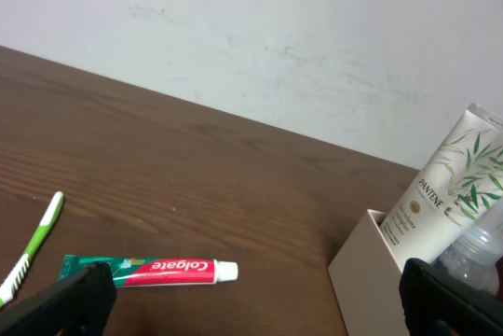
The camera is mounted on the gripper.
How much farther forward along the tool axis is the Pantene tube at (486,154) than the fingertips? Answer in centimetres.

12.1

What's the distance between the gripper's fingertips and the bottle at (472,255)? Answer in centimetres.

23.0

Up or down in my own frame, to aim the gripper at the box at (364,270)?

down

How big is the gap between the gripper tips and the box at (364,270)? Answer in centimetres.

21.5

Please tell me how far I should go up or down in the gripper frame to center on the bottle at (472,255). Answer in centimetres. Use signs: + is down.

9.3

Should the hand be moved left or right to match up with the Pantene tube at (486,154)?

right

